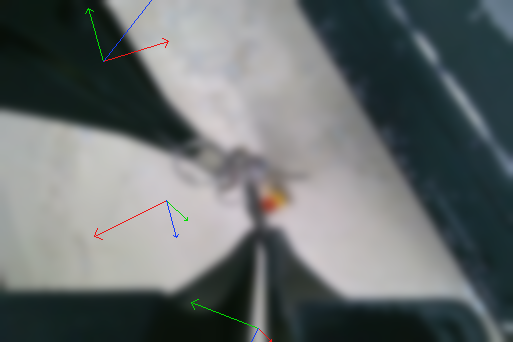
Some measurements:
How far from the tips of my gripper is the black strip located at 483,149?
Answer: 19.0 centimeters
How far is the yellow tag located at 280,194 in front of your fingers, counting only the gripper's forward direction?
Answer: 10.5 centimeters
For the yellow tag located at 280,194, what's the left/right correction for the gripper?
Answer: 0.6 centimeters right
